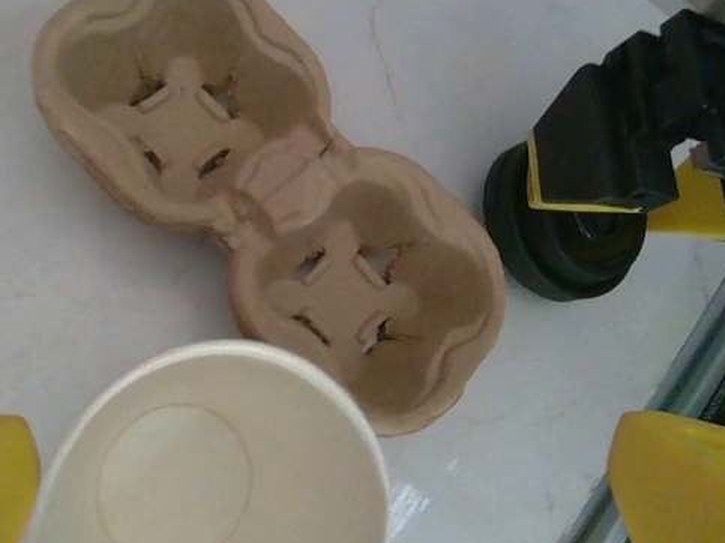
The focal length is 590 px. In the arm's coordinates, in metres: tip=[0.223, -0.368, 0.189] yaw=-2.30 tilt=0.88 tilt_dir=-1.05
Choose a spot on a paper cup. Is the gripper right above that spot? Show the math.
Paper cup: at (224, 465)
Going straight down, the gripper lands at: (180, 450)
Error right in the image ≈ 0.019 m
Error up in the image ≈ -0.006 m
Image right, in the arm's axes = (cos(yaw), sin(yaw)) = (cos(-2.30), sin(-2.30)) = (-0.666, -0.746)
Image up, in the arm's axes = (-sin(yaw), cos(yaw)) = (0.746, -0.666)
Move = error right × image right + error up × image up = 0.019 × (-0.666, -0.746) + (-0.006) × (0.746, -0.666) = (-0.017, -0.010) m
Goal = tip + move = (0.223, -0.368) + (-0.017, -0.010) = (0.206, -0.378) m
Length of the move = √((-0.017)² + (-0.010)²) = 0.01972 m
Lined up (within 0.02 m)? 0.01972 < 0.02, so yes
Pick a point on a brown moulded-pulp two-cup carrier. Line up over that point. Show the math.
Brown moulded-pulp two-cup carrier: at (183, 93)
Going straight down, the gripper lands at: (180, 450)
Error right in the image ≈ -0.012 m
Error up in the image ≈ 0.156 m
Image right, in the arm's axes = (cos(yaw), sin(yaw)) = (cos(-2.30), sin(-2.30)) = (-0.666, -0.746)
Image up, in the arm's axes = (-sin(yaw), cos(yaw)) = (0.746, -0.666)
Move = error right × image right + error up × image up = -0.012 × (-0.666, -0.746) + 0.156 × (0.746, -0.666) = (0.124, -0.095) m
Goal = tip + move = (0.223, -0.368) + (0.124, -0.095) = (0.347, -0.463) m
Length of the move = √(0.124² + (-0.095)²) = 0.156 m
Already lined up (within 0.02 m)? 0.156 ≥ 0.02, so no
